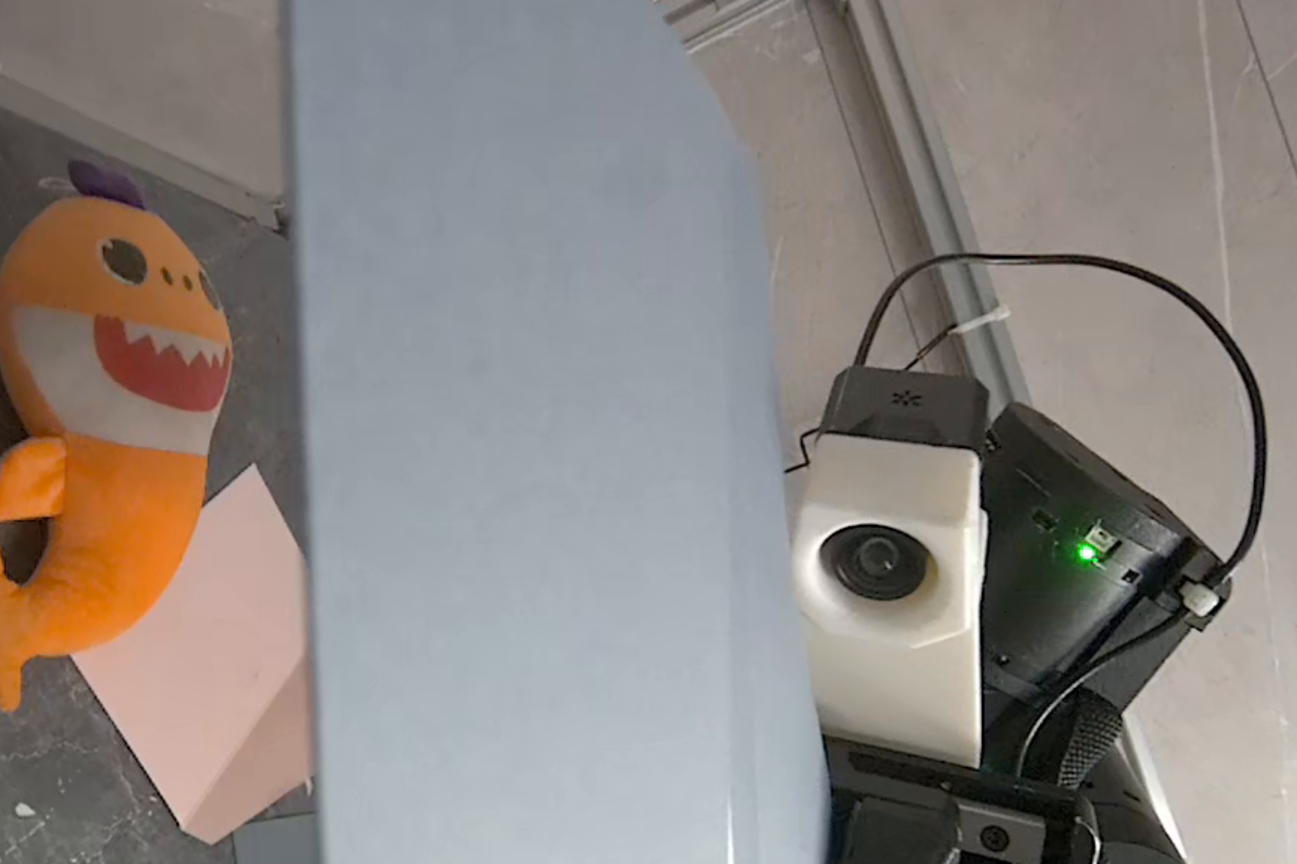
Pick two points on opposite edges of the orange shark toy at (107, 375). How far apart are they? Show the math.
Real size: about 21.6 cm
Edges: (84, 649), (124, 177)
Size in the image = sqrt((124 - 84)^2 + (649 - 177)^2) = 474 px
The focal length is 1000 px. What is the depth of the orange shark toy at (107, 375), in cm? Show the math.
Depth = focal length * real size / size in the image = 1000 * 21.6 / 474 = 45.6 cm
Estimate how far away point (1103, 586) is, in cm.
26.2
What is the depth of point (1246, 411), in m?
0.681
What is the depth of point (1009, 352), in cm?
70.9
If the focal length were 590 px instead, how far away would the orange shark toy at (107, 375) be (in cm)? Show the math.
Depth = focal length * real size / size in the image = 590 * 21.6 / 474 = 26.9 cm
